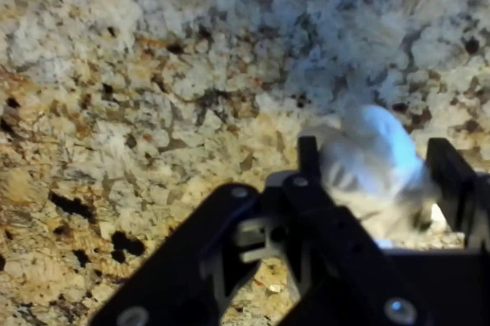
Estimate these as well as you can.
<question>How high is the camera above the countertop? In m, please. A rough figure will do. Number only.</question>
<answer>0.18</answer>
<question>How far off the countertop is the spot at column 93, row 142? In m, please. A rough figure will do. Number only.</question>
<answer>0.00</answer>
